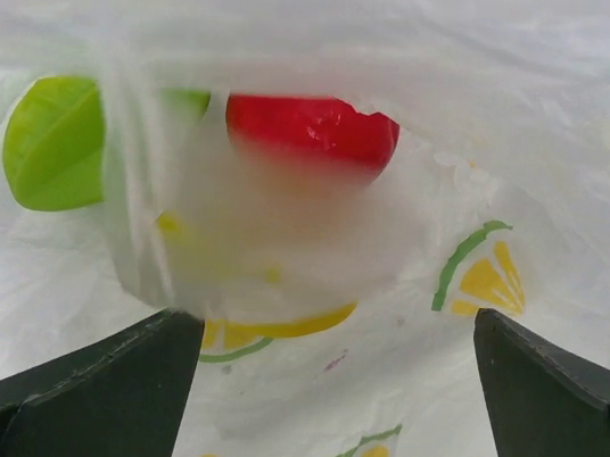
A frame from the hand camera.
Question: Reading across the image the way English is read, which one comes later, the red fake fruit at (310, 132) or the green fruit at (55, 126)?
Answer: The red fake fruit.

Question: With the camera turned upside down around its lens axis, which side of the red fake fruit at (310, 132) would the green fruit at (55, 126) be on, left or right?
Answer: Right.

